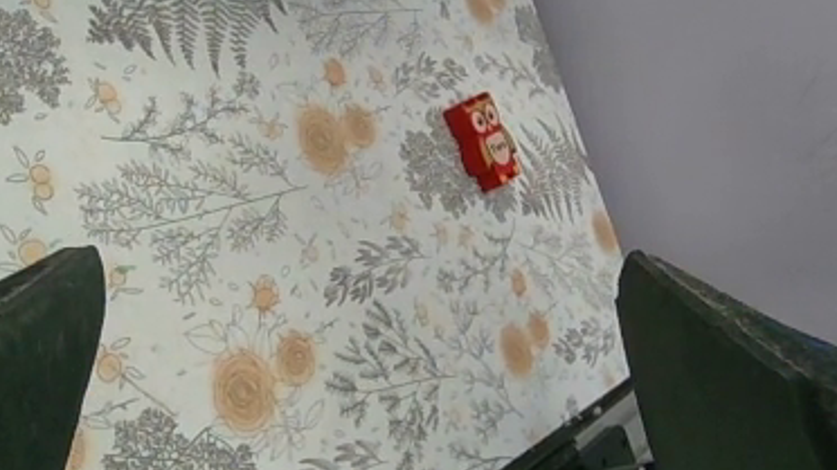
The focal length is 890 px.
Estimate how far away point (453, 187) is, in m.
0.645
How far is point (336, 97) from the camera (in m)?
0.575
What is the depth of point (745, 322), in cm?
10.7
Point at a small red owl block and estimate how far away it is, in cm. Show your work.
Pixel: (489, 156)
Edge pixels: (464, 103), (503, 184)
Apparent size = √((503 − 464)² + (184 − 103)²) = 90 px
True size ≈ 6.8 cm
Depth = focal length × true size / apparent size = 890 × 6.8 / 90 = 67.2 cm
